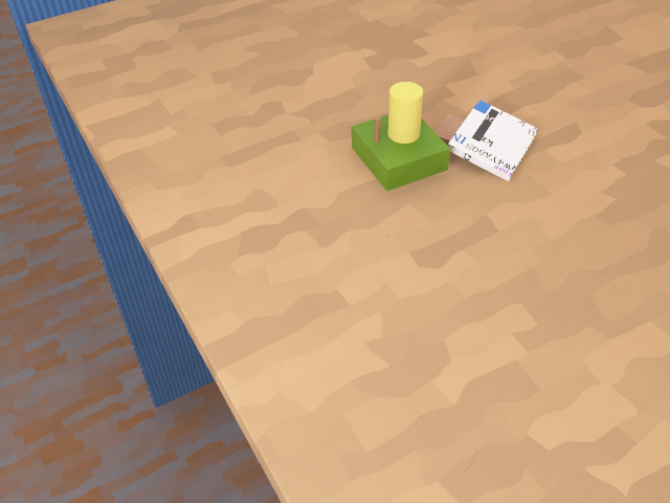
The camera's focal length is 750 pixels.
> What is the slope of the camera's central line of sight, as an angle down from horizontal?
47°.
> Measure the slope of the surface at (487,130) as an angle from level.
12°.
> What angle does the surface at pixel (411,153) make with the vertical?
90°.
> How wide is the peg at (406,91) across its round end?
3.2 cm.
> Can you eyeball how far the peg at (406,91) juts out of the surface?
5.1 cm.
